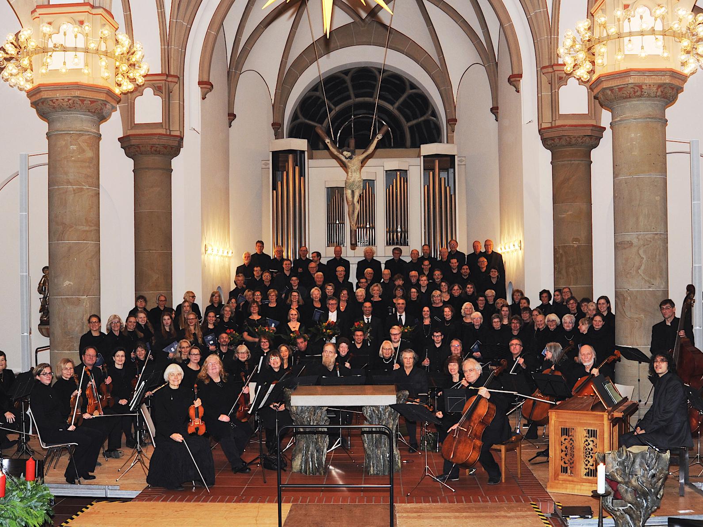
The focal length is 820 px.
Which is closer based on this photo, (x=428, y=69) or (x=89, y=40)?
(x=89, y=40)

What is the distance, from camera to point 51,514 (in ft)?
17.5

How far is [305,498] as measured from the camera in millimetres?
6921

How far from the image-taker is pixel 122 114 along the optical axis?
43.1 ft

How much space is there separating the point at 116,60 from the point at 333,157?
26.8ft

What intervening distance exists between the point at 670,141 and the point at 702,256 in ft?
9.01

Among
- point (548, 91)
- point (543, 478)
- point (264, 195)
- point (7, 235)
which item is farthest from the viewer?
point (264, 195)

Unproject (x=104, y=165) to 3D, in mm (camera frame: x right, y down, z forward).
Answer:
(-4129, -1631, 13773)

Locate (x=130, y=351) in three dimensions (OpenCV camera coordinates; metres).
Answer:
(-2.67, 1.07, 9.96)

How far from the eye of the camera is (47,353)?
1492cm

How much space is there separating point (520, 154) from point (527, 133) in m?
0.46

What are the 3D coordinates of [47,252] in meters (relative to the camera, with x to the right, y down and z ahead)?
(-5.48, -0.19, 14.88)

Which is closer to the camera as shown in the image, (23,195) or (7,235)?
(23,195)

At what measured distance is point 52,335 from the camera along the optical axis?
927 cm

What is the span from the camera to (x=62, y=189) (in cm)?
912

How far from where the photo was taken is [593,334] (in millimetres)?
10026

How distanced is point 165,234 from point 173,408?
620 centimetres

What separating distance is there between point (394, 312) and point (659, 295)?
12.3 ft

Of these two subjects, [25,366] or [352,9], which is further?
[352,9]

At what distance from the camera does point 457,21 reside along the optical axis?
1678 centimetres

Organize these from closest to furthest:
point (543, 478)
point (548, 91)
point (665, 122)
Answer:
point (543, 478) → point (665, 122) → point (548, 91)

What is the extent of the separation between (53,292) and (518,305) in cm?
636

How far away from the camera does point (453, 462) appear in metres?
7.20
